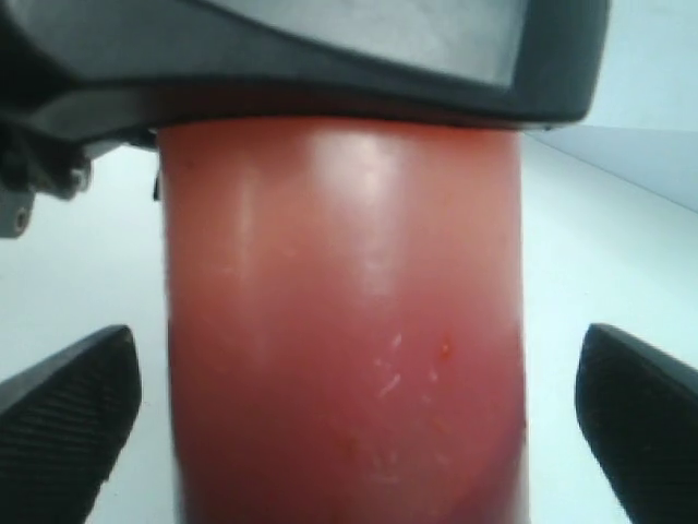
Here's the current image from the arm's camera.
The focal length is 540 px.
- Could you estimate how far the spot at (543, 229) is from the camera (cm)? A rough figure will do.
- Looks like 50 centimeters.
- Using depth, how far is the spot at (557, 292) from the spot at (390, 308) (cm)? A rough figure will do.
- Roughly 39 centimeters in a straight line.
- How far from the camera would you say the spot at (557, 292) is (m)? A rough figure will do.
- It's 0.43 meters away.
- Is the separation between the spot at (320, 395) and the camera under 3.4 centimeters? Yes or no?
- No
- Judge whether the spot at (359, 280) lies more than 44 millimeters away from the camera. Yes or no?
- Yes
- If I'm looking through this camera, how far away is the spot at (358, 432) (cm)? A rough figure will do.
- Close to 7 centimeters.
